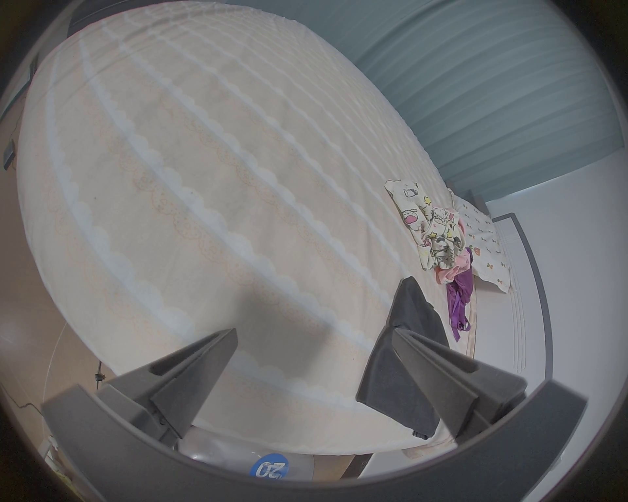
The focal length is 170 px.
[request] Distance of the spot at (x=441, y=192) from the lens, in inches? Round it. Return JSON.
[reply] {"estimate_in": 31}
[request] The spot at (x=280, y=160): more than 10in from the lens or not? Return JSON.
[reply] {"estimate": false}
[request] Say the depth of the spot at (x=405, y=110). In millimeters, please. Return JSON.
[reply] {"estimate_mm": 1001}
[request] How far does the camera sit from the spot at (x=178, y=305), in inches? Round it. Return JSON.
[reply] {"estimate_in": 4}
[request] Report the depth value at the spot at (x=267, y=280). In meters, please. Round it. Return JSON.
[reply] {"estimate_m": 0.15}
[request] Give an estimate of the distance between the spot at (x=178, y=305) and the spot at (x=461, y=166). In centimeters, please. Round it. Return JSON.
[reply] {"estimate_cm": 189}
